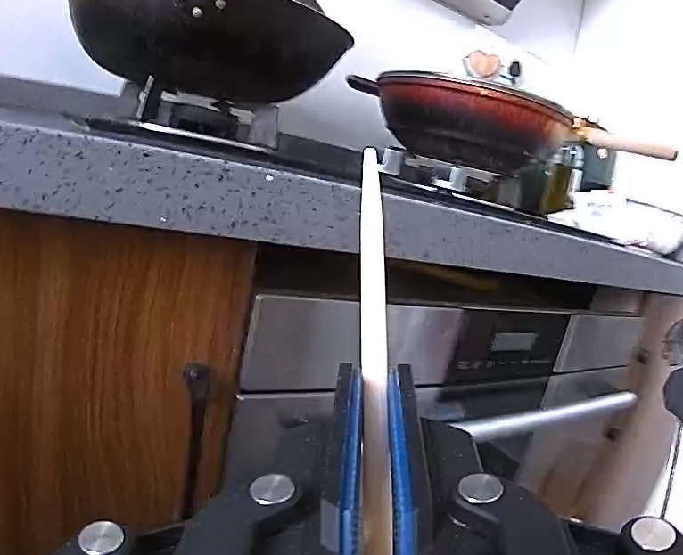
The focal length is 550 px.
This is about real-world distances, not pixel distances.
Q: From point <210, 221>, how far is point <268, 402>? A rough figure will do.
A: 6in
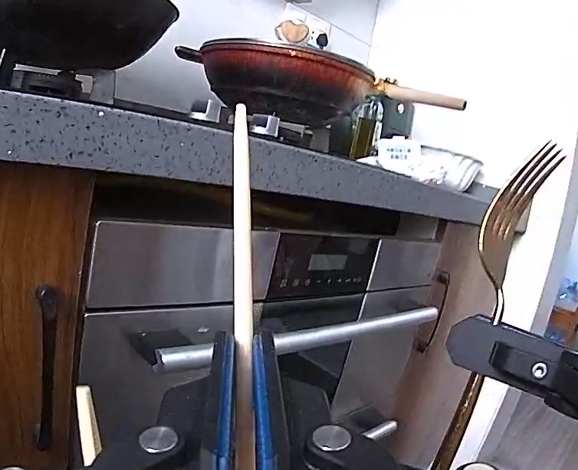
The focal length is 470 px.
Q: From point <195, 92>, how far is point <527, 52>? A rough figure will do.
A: 33in
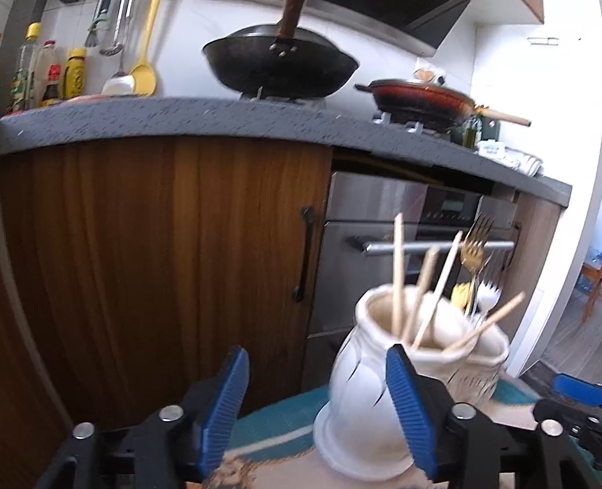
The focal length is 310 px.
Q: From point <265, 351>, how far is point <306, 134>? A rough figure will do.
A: 14in
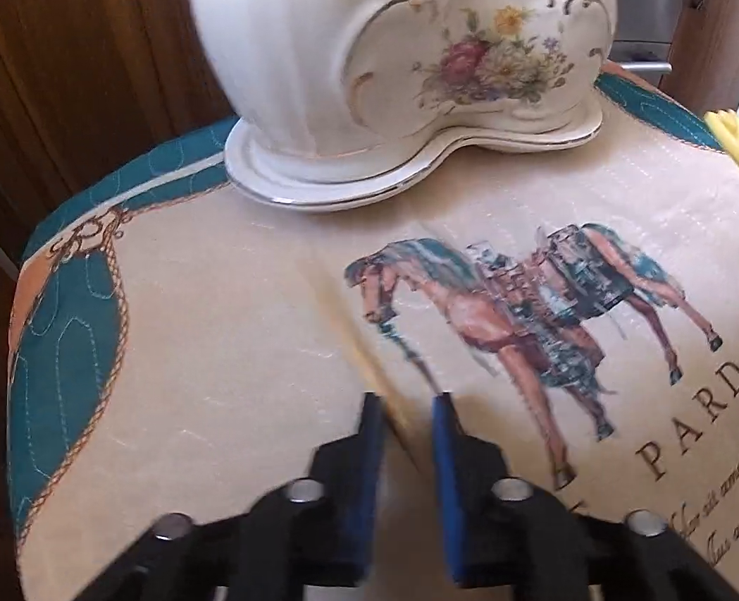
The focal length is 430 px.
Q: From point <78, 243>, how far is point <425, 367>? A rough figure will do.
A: 7in
